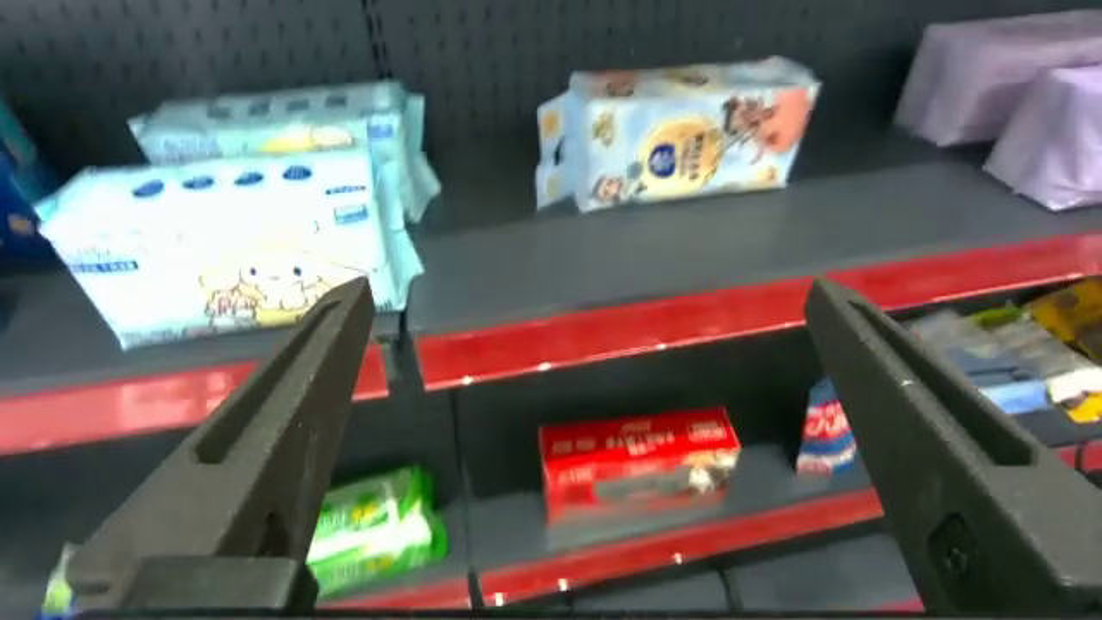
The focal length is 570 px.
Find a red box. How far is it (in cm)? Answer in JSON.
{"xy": [648, 464], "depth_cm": 68.2}
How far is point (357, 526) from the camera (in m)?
0.69
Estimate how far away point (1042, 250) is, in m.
0.49
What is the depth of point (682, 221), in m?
0.52
